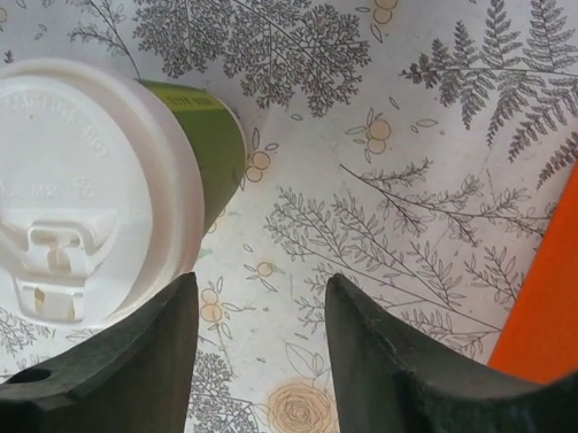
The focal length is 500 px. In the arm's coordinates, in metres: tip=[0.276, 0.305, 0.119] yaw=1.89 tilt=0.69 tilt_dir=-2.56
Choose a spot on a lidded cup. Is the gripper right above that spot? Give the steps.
Lidded cup: pixel (82, 184)
Where the gripper would land: (310, 213)
Error right in the image ≈ -0.052 m
Error up in the image ≈ 0.031 m
Image right, in the arm's axes = (cos(yaw), sin(yaw)) = (cos(1.89), sin(1.89)) = (-0.314, 0.949)
Image up, in the arm's axes = (-sin(yaw), cos(yaw)) = (-0.949, -0.314)
Move = error right · image right + error up · image up = -0.052 · (-0.314, 0.949) + 0.031 · (-0.949, -0.314) = (-0.013, -0.059) m
Target = tip + move = (0.276, 0.305) + (-0.013, -0.059) = (0.263, 0.246) m
Distance to move = √((-0.013)² + (-0.059)²) = 0.060 m
Lined up (within 0.02 m)? 0.060 ≥ 0.02, so no
